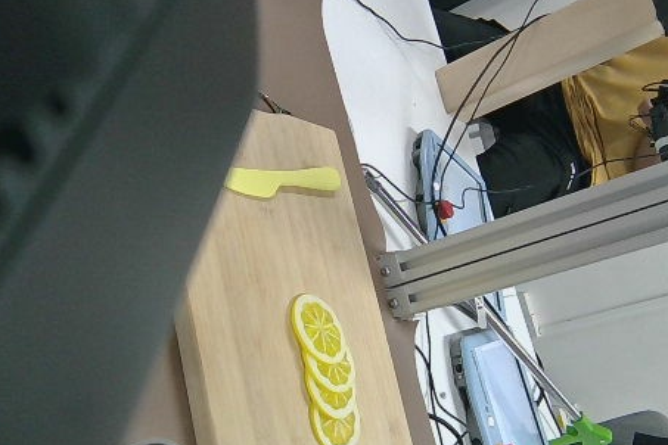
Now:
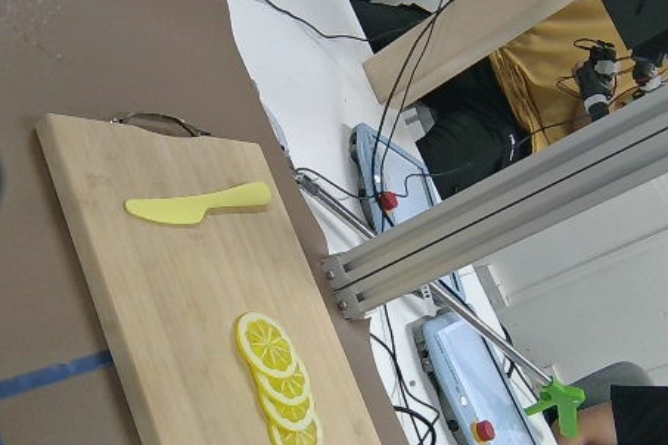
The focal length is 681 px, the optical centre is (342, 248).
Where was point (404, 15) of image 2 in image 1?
[482, 29]
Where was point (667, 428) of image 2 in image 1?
out of view
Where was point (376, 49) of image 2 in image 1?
[450, 58]
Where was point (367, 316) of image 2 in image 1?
[416, 318]
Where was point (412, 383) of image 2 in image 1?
[442, 395]
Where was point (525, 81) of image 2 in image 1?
[594, 112]
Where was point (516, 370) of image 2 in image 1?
[545, 400]
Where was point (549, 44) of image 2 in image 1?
[624, 78]
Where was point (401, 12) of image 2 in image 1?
[480, 26]
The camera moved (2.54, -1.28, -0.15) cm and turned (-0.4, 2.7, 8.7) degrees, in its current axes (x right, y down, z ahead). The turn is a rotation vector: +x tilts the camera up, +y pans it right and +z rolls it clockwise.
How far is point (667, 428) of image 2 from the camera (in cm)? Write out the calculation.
Same point in image 1: out of view, so can't triangulate
Depth ≈ 144.3 cm
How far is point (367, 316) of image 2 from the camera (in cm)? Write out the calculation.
Same point in image 1: (416, 318)
Lens distortion: small
With the camera's turn undone = (416, 318) rotated by (0.4, -2.7, -8.7) degrees = (393, 303)
Disparity in x = 393 − 367 = 26 px
Pixels from centre = 393 − 342 = 51 px
Depth = (focal length × move right − pixels from centre × move ahead) ÷ disparity = (681 × 2.54 − 51 × (-0.15)) ÷ 26 = (1729.74 − (-7.65)) ÷ 26 = 1737.39 ÷ 26 = 66.8 cm
